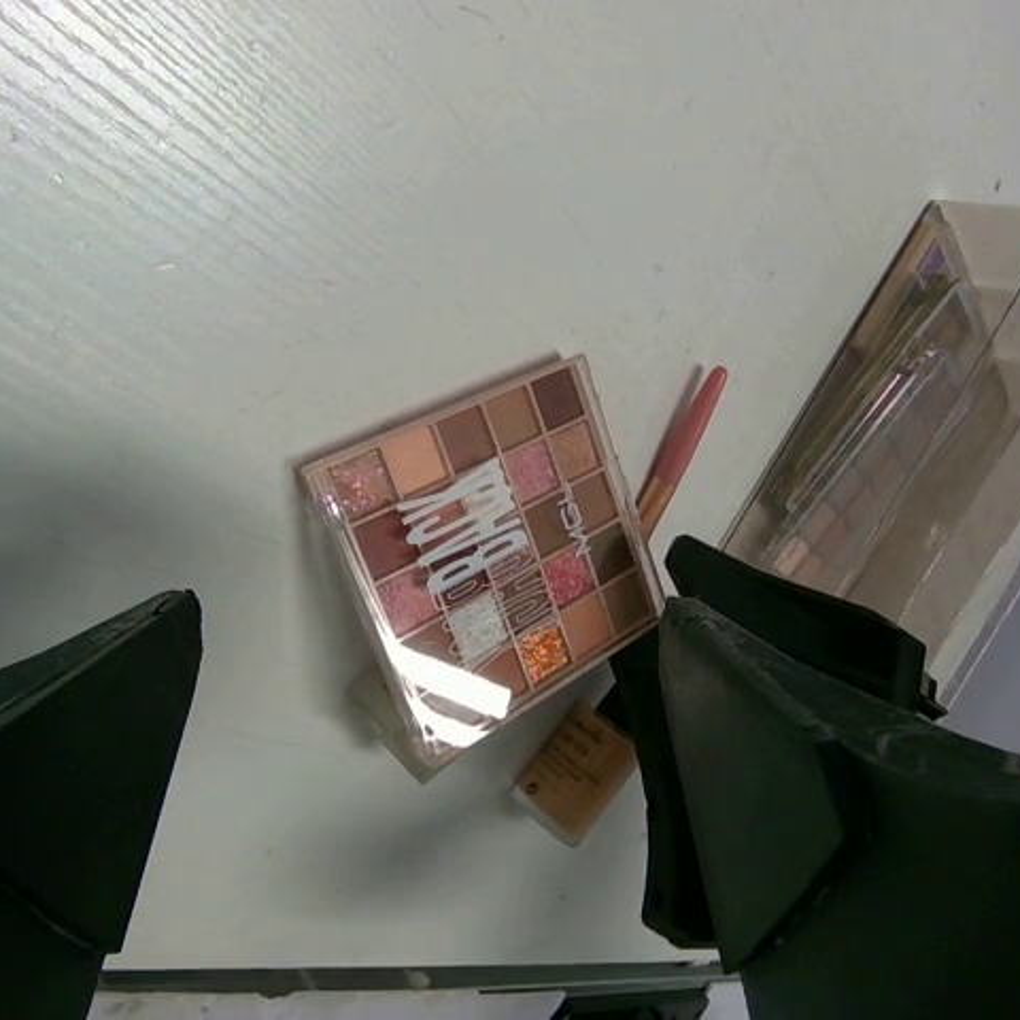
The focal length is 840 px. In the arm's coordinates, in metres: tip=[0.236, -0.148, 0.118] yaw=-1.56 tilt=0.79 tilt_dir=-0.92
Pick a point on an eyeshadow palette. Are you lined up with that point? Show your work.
Eyeshadow palette: pixel (483, 521)
Going straight down, the gripper lands at: (190, 447)
Error right in the image ~ 0.083 m
Error up in the image ~ -0.038 m
Image right, in the arm's axes = (cos(yaw), sin(yaw)) = (cos(-1.56), sin(-1.56)) = (0.011, -1.000)
Image up, in the arm's axes = (-sin(yaw), cos(yaw)) = (1.000, 0.011)
Move = error right * image right + error up * image up = 0.083 * (0.011, -1.000) + (-0.038) * (1.000, 0.011) = (-0.037, -0.083) m
Target = tip + move = (0.236, -0.148) + (-0.037, -0.083) = (0.199, -0.231) m
Length of the move = sqrt((-0.037)**2 + (-0.083)**2) = 0.091 m
Lined up (within 0.02 m)? 0.091 >= 0.02, so no
